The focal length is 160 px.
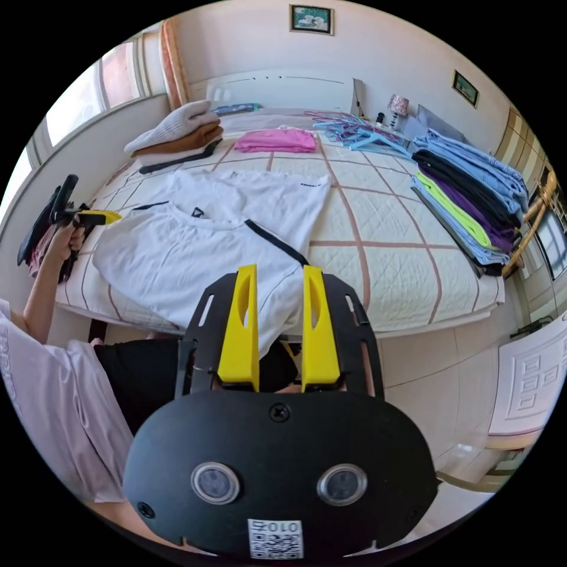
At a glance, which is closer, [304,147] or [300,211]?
[300,211]

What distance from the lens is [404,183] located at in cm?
41.3

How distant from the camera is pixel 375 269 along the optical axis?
0.27 metres

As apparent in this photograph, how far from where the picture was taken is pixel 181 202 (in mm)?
345

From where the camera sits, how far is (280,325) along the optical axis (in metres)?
0.23

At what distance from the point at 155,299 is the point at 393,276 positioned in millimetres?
444

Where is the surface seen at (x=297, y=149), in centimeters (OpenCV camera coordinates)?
(5.3, -49.5, 45.7)

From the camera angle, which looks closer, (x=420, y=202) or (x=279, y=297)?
(x=279, y=297)

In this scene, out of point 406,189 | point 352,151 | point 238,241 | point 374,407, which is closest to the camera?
point 374,407

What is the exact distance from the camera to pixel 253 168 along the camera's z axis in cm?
41.6

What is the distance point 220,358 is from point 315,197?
1.254 feet

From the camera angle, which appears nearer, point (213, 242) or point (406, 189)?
point (213, 242)

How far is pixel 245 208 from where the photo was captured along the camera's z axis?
0.32 metres

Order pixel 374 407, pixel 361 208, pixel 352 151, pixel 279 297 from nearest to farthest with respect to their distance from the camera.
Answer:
pixel 374 407
pixel 279 297
pixel 361 208
pixel 352 151

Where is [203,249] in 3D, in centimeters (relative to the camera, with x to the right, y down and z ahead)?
(-14.1, -7.3, 27.1)

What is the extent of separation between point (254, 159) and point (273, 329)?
0.54 meters

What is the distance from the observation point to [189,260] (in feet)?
0.87

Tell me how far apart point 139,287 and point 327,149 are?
0.77m

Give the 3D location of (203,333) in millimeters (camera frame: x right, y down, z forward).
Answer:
(-38, 21, 73)

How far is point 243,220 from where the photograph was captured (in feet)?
0.94

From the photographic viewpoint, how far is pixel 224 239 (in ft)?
0.91

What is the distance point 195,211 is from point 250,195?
130 millimetres

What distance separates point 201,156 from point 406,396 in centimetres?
149.8
